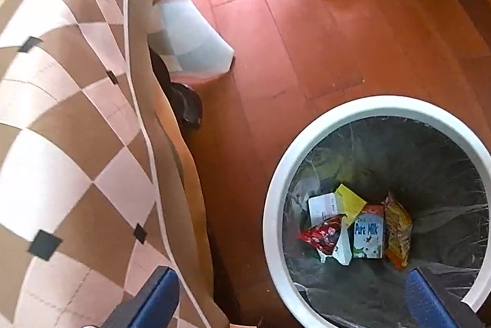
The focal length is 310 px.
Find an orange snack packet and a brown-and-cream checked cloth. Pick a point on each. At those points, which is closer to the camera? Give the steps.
Orange snack packet: at (398, 237), depth ≈ 44.1 cm
Brown-and-cream checked cloth: at (51, 153), depth ≈ 11.8 cm
Compare the depths: 11.8 < 44.1
Answer: brown-and-cream checked cloth
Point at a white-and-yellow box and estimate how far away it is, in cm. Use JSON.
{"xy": [334, 204], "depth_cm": 47.7}
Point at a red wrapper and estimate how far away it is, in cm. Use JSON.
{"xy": [323, 234], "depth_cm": 43.8}
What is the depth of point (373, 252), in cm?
47.9
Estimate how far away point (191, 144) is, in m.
0.563
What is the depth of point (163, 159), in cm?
25.1
